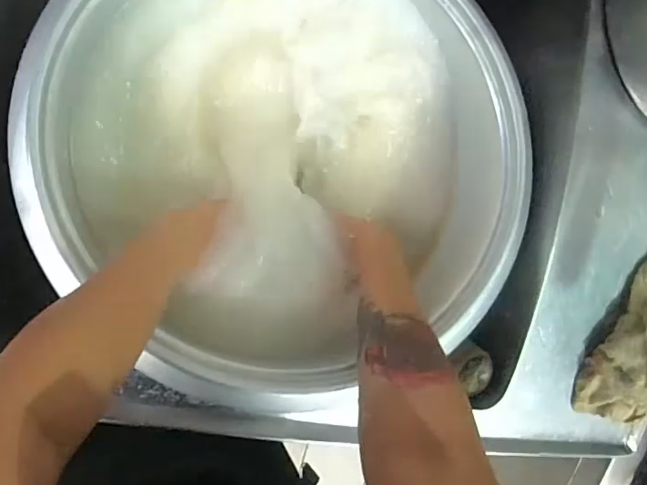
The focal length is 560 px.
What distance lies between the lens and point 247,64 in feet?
1.711

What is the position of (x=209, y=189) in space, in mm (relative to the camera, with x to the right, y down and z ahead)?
(-107, -52, 530)

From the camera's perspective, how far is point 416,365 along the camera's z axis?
14.77 inches

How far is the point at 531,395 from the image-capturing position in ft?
1.791

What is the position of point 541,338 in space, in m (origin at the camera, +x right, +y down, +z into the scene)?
(0.218, 0.085, 0.520)

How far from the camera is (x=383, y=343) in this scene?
39.8 centimetres

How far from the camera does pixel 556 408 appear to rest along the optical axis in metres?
0.555

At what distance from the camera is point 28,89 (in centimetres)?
36.8

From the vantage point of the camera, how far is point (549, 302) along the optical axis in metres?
0.515

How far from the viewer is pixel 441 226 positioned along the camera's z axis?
587 mm

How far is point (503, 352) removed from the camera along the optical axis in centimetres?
53.1
